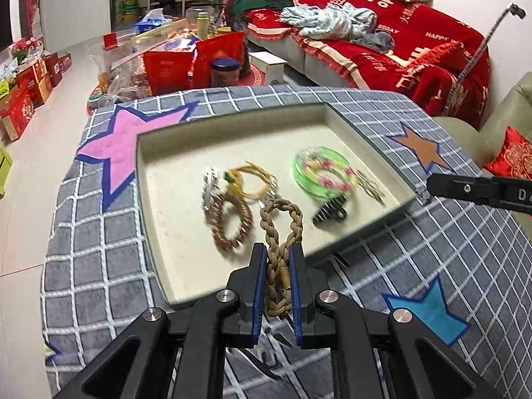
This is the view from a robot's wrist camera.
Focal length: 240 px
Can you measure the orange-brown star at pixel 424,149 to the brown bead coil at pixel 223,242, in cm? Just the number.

41.0

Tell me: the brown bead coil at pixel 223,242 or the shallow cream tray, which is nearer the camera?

brown bead coil

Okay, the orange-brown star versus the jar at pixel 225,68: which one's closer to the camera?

orange-brown star

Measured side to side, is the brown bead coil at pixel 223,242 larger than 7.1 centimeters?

no

